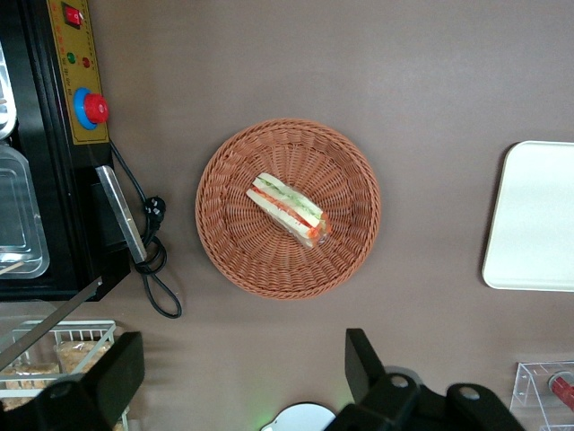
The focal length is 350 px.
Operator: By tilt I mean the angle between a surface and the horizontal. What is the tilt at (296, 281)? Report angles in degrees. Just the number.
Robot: 53
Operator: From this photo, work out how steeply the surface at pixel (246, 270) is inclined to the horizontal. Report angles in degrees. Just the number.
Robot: 57
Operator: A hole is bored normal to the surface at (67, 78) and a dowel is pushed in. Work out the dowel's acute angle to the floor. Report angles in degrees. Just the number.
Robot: 2
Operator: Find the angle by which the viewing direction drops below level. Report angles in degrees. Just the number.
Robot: 76
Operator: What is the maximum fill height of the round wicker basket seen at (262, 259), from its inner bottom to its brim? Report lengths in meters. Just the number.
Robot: 0.045
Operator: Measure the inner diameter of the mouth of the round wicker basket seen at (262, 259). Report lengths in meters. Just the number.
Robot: 0.275
